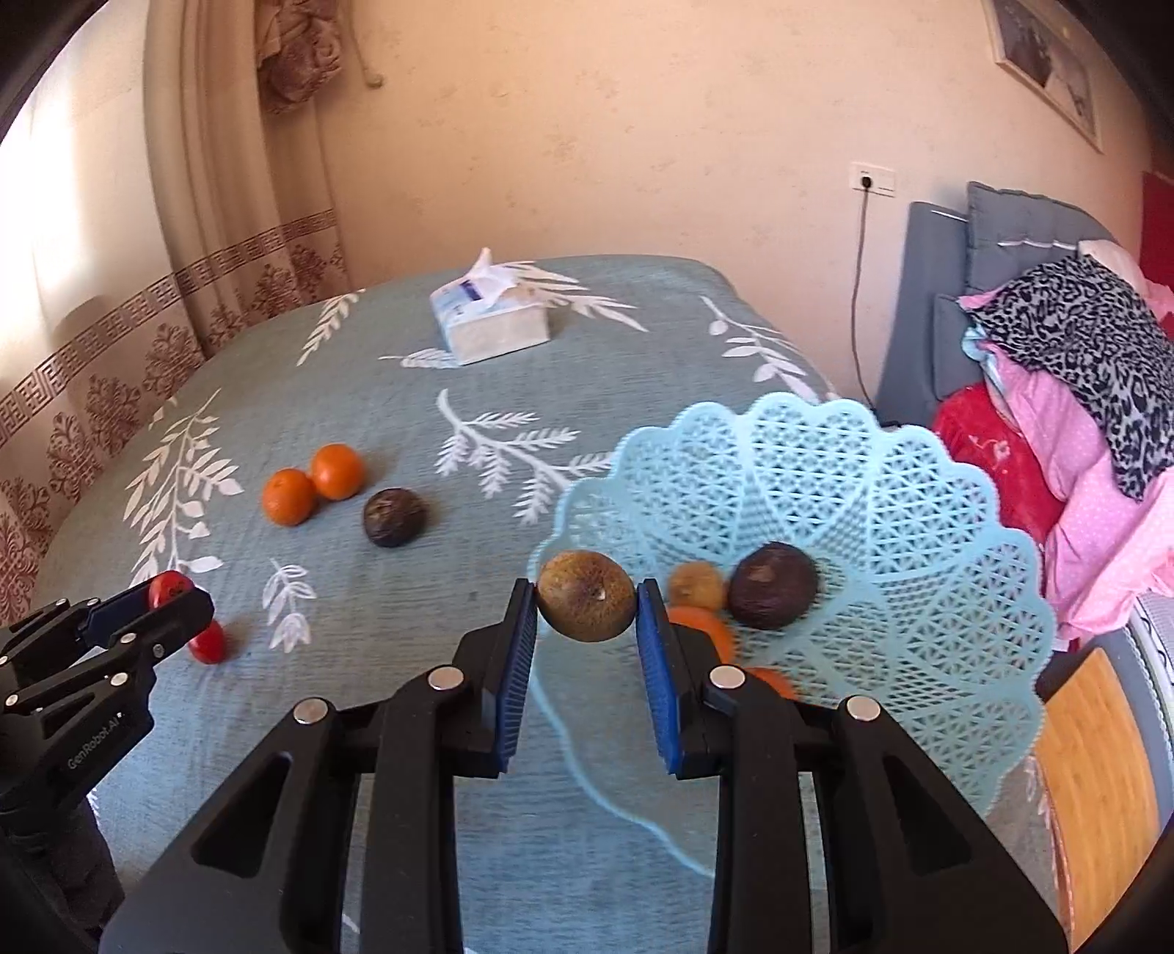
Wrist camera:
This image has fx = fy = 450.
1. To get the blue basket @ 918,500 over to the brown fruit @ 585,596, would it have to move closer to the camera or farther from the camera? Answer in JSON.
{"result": "closer"}
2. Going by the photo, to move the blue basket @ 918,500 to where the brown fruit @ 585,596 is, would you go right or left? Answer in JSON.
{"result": "left"}
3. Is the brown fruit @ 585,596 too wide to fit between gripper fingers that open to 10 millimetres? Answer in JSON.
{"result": true}
